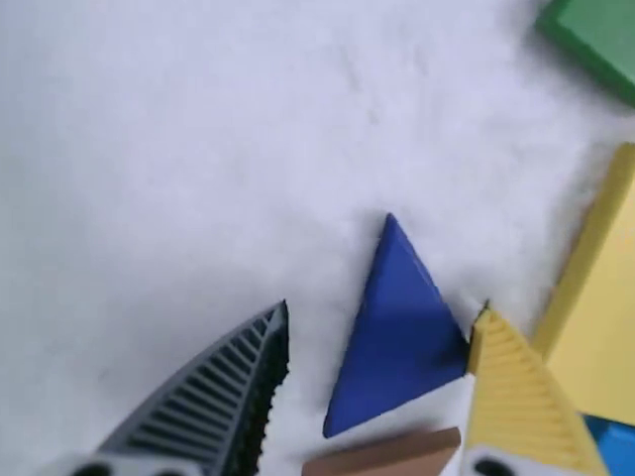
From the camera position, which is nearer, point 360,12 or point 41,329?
point 360,12

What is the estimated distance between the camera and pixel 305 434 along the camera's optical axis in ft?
0.452

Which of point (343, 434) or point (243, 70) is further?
point (343, 434)

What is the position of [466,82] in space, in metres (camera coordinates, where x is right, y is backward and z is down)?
(0.034, -0.106, -0.036)

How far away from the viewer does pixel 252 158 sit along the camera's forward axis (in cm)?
11.3

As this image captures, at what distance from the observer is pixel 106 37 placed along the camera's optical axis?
0.106 m

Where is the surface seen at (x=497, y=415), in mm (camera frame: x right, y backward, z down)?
(35, -90, 35)

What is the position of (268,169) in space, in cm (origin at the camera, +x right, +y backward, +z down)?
(-1.2, -11.4, -1.7)

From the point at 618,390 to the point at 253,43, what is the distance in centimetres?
12.5

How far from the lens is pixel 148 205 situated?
0.118m

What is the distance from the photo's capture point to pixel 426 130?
0.109 meters

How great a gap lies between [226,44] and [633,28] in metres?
0.086

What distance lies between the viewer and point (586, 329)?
112 mm

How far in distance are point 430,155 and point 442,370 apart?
56 millimetres

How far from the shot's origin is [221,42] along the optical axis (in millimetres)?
105

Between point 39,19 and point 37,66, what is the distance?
0.010 metres

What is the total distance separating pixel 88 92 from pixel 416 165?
3.19 inches

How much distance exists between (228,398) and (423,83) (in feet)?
0.267

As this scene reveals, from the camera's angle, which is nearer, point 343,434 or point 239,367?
point 239,367

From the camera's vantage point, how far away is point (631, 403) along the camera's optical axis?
0.390ft

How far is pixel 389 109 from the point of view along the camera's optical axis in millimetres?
108
